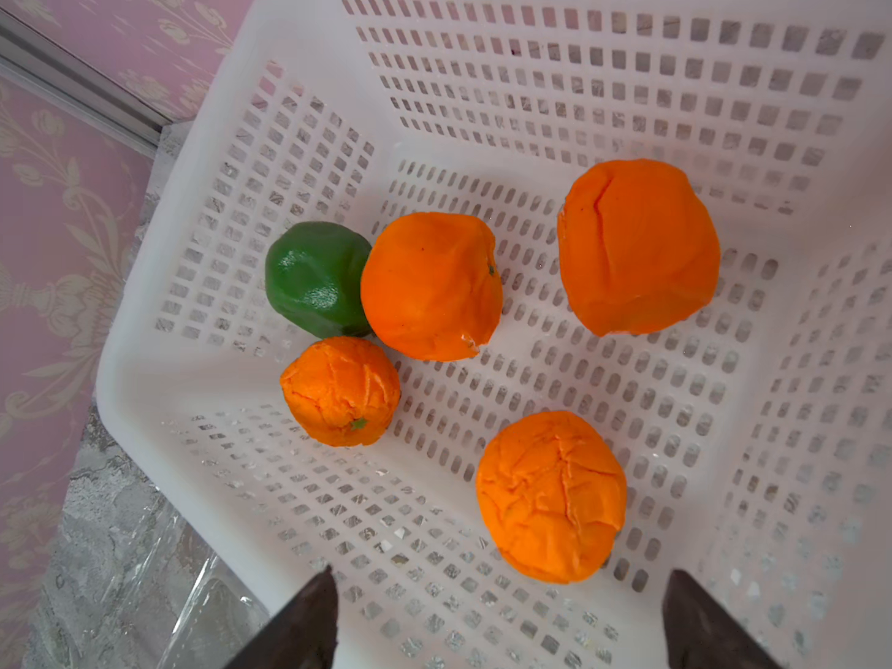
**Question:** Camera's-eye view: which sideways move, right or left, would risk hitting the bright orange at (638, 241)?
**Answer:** right

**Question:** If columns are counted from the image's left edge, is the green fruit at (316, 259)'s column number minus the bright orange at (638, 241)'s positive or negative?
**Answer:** negative

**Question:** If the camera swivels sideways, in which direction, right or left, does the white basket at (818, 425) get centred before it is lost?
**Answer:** right

